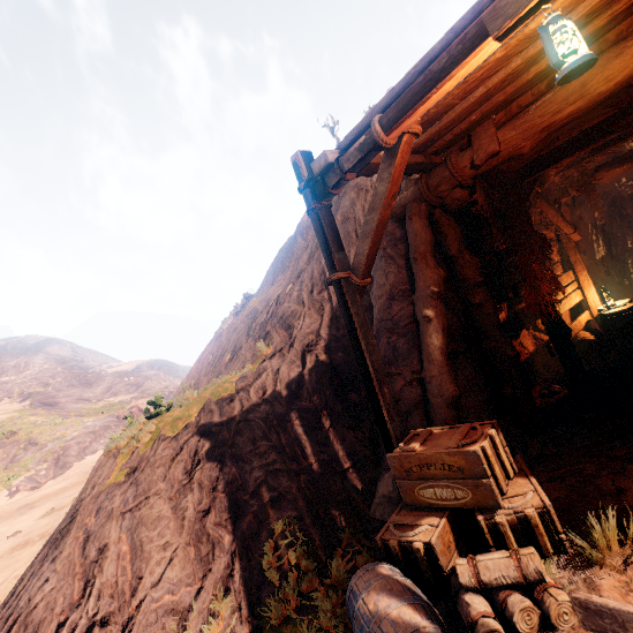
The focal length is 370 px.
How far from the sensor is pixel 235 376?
23.6ft

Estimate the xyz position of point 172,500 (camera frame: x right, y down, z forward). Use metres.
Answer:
(-2.01, 2.55, 5.14)

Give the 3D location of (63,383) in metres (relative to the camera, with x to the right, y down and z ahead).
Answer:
(-38.44, 10.06, 55.55)

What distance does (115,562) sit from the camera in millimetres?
4559

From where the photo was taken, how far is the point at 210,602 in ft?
13.8

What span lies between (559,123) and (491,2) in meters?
2.25

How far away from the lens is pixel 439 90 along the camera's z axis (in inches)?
120

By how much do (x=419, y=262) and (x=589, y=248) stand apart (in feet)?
28.2

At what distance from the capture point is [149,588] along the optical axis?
170 inches

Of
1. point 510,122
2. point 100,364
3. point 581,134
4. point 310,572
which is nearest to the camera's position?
point 310,572

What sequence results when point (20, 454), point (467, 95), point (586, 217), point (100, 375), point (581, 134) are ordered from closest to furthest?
1. point (467, 95)
2. point (581, 134)
3. point (586, 217)
4. point (20, 454)
5. point (100, 375)

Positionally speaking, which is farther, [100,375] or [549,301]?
[100,375]

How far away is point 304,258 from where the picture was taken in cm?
1106

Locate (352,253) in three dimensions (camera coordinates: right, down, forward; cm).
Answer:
(79, -142, 814)

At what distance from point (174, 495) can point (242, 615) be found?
1.76m

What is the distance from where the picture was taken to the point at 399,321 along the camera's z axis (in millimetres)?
5783

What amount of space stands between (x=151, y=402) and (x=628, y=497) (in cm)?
714

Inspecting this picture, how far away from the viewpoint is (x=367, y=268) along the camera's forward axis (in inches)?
174

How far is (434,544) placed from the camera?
3.50m

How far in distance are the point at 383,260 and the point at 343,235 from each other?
232 cm

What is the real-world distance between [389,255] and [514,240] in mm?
2490

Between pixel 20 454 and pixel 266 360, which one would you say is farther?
pixel 20 454

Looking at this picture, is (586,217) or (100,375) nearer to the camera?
(586,217)
